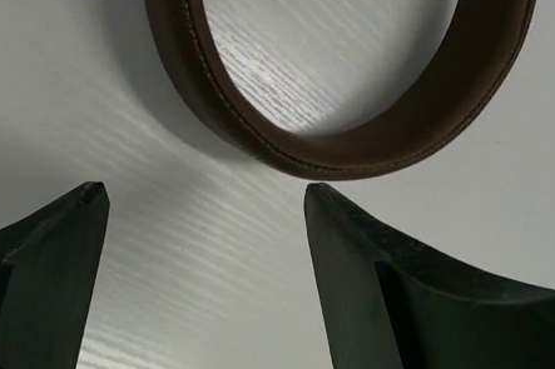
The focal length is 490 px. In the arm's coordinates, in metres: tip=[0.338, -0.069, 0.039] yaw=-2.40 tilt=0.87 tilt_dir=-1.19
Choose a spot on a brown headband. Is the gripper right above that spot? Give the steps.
Brown headband: at (471, 63)
Going straight down, the gripper lands at: (176, 176)
Error right in the image ≈ 0.111 m
Error up in the image ≈ 0.040 m
Image right, in the arm's axes = (cos(yaw), sin(yaw)) = (cos(-2.40), sin(-2.40)) = (-0.737, -0.675)
Image up, in the arm's axes = (-sin(yaw), cos(yaw)) = (0.675, -0.737)
Move = error right × image right + error up × image up = 0.111 × (-0.737, -0.675) + 0.040 × (0.675, -0.737) = (-0.055, -0.104) m
Target = tip + move = (0.338, -0.069) + (-0.055, -0.104) = (0.283, -0.173) m
Distance to move = √((-0.055)² + (-0.104)²) = 0.118 m
Lined up (within 0.02 m)? 0.118 ≥ 0.02, so no
